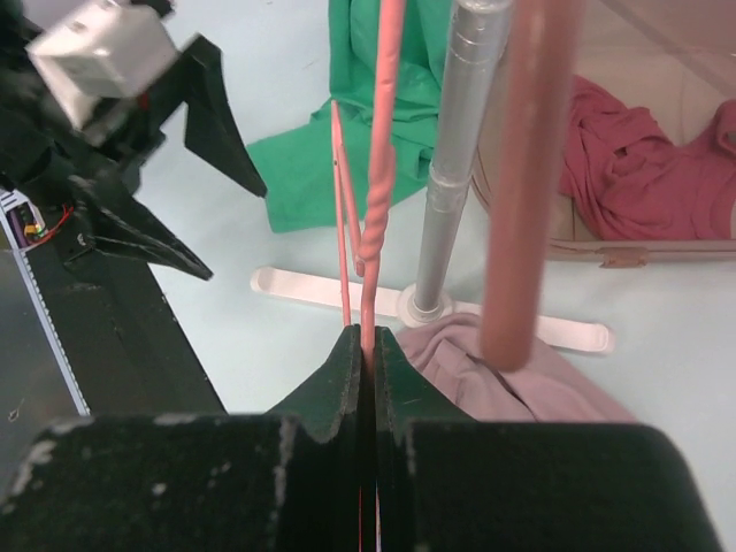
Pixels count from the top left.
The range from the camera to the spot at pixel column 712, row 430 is 42.4 centimetres.
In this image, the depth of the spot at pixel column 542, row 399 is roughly 38.7 centimetres.
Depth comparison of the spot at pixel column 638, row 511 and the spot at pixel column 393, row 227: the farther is the spot at pixel column 393, row 227.
